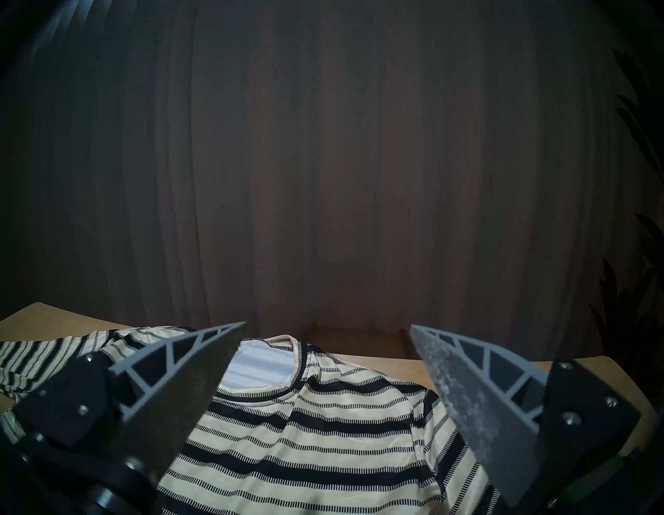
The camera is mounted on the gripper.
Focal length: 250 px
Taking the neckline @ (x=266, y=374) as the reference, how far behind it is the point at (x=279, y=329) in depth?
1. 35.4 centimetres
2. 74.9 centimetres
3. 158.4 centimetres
2
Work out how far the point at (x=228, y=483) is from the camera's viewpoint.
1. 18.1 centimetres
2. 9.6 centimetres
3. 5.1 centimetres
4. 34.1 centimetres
1
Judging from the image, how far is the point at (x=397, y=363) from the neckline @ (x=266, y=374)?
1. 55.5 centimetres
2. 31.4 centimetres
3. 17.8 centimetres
3
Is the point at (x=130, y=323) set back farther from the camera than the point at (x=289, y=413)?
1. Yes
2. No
1
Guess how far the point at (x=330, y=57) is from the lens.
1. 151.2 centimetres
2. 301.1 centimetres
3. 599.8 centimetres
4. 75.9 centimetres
4
